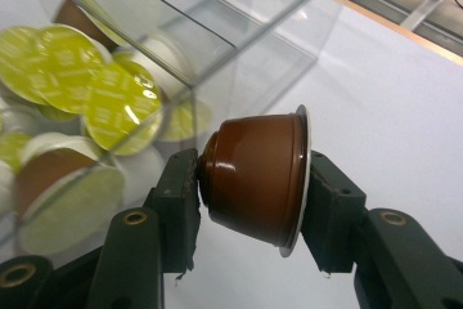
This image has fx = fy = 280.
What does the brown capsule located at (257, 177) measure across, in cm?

About 3.5 cm across.

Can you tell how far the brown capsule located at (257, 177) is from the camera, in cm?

It's roughly 8.5 cm from the lens.

